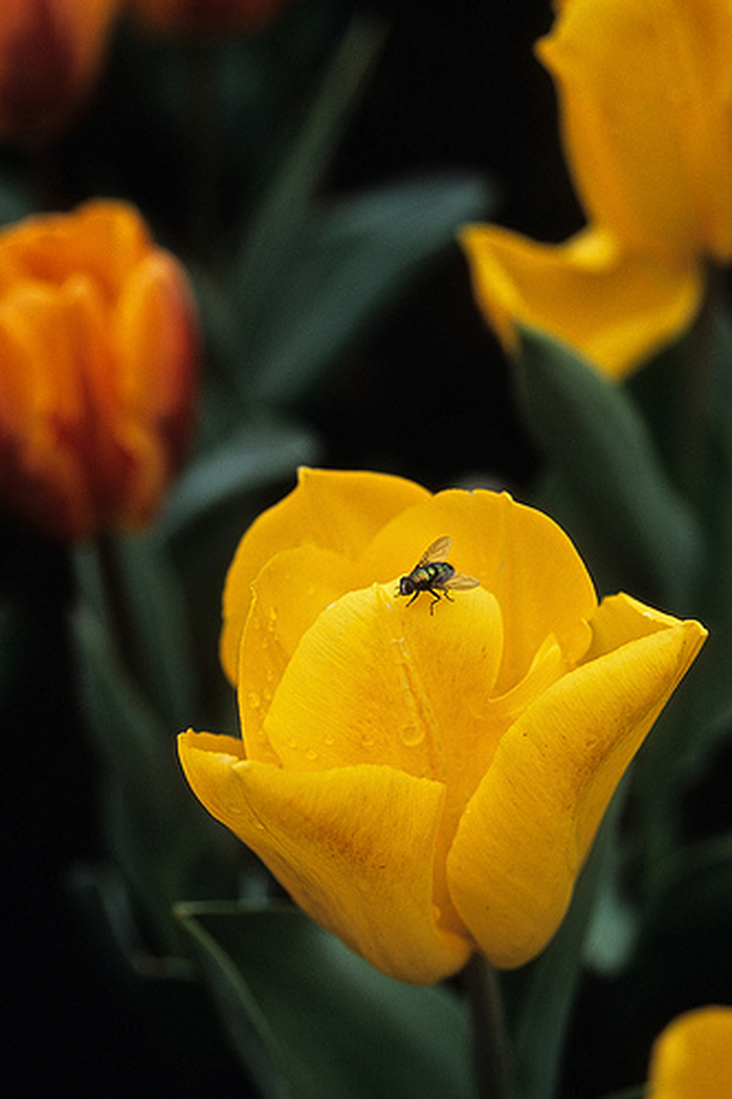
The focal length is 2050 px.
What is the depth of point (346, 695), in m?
0.296
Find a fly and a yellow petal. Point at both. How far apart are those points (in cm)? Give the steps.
Fly: pixel (434, 574), depth ~ 30.4 cm
Yellow petal: pixel (559, 790), depth ~ 29.6 cm
Difference in the image plane ~ 3.6 cm
Depth difference = 30.4 - 29.6 = 0.8 cm
Total distance = sqrt(difference in the image plane**2 + depth difference**2) = sqrt(3.6**2 + 0.8**2) = 3.7 cm
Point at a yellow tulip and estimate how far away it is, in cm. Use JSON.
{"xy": [427, 717], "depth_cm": 30.1}
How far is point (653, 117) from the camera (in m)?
0.434
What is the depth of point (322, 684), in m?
0.295
